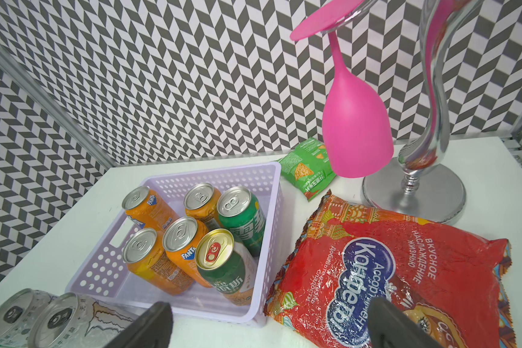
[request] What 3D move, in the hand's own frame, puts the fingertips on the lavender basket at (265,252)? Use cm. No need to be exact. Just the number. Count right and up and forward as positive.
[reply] 1, -10, 15
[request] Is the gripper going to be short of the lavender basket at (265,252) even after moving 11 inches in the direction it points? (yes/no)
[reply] No.
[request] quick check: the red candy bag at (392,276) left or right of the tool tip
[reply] right
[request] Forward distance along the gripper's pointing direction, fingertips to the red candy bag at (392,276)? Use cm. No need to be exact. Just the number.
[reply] 11
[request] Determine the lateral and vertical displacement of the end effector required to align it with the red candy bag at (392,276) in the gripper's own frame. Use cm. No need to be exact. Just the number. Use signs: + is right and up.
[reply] 16, -11
